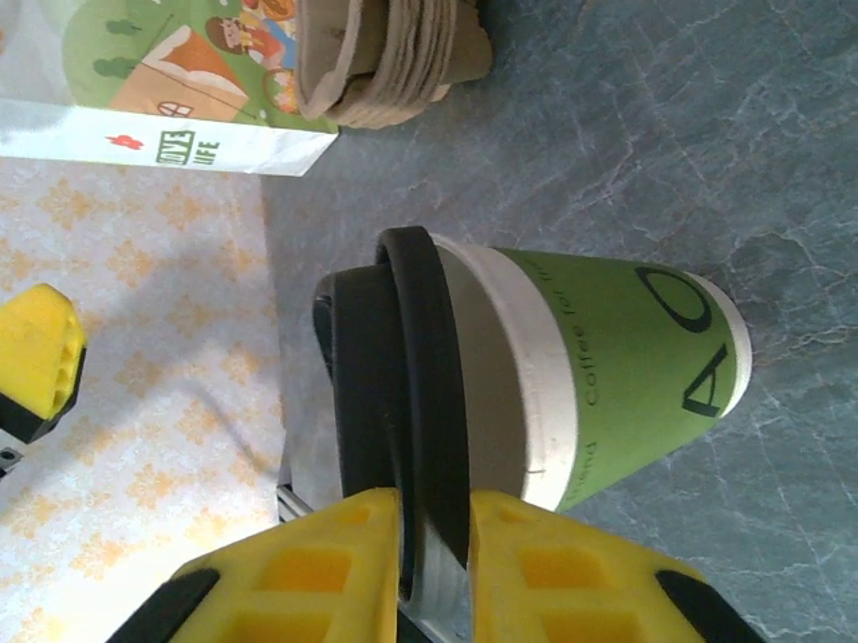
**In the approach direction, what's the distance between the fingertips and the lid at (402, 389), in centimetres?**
1.3 cm

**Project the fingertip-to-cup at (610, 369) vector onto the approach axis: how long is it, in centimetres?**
3.7 cm

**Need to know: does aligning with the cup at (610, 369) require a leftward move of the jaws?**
no

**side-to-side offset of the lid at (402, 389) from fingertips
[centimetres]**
left by 0.6 cm

